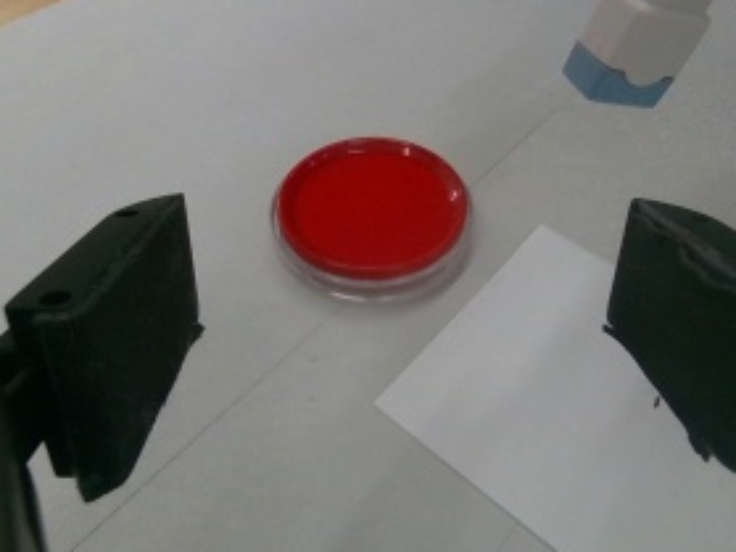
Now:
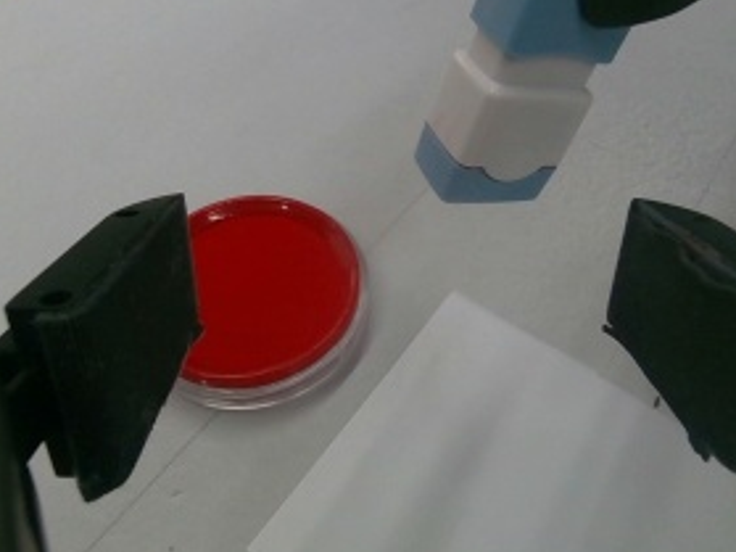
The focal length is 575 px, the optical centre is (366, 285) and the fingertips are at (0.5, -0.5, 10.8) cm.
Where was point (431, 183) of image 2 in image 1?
[579, 88]
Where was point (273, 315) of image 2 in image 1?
[390, 228]
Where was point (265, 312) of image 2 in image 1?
[383, 226]
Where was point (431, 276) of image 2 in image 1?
[524, 211]
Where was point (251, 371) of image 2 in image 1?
[372, 266]
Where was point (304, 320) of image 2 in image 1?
[418, 234]
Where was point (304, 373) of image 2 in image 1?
[419, 272]
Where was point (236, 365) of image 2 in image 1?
[359, 261]
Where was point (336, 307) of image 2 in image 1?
[445, 226]
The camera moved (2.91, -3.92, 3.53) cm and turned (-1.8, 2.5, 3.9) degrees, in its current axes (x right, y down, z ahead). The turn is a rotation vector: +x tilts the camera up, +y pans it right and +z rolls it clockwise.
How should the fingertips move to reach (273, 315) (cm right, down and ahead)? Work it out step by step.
Same point in image 1: (390, 228)
Lens distortion: small
Corrected for the turn = (390, 228) rotated by (1.8, -2.5, -3.9) degrees = (360, 209)
Shift in y = 209 - 315 = -106 px
Pixels from centre = 209 - 285 = -76 px
Depth = (focal length * move down - pixels from centre * move ahead) / shift = (575 * (-3.92) - (-76) * 3.53) / (-106) = (-2254 - (-268.28)) / (-106) = -1985.72 / (-106) = 18.7 cm
Right of the camera = (x - centre x) * depth / focal length = (273 - 366) * 18.7 / 575 = -3.0 cm
Down from the camera = (y - centre y) * depth / focal length = (315 - 285) * 18.7 / 575 = 1.0 cm
From the fingertips = (right, down, depth) - fingertips = (-3.0, 1.0, 18.7) - (0.5, -0.5, 10.8) = (-3.5, 1.5, 7.9) cm
Would the fingertips close on that exact spot? no
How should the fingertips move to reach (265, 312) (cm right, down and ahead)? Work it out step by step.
Same point in image 1: (383, 226)
Lens distortion: small
Corrected for the turn = (383, 226) rotated by (1.8, -2.5, -3.9) degrees = (353, 208)
Shift in y = 208 - 312 = -104 px
Pixels from centre = 208 - 285 = -77 px
Depth = (focal length * move down - pixels from centre * move ahead) / shift = (575 * (-3.92) - (-77) * 3.53) / (-104) = (-2254 - (-271.81)) / (-104) = -1982.19 / (-104) = 19.1 cm
Right of the camera = (x - centre x) * depth / focal length = (265 - 366) * 19.1 / 575 = -3.4 cm
Down from the camera = (y - centre y) * depth / focal length = (312 - 285) * 19.1 / 575 = 0.9 cm
From the fingertips = (right, down, depth) - fingertips = (-3.4, 0.9, 19.1) - (0.5, -0.5, 10.8) = (-3.9, 1.4, 8.3) cm
Would the fingertips close on that exact spot? no
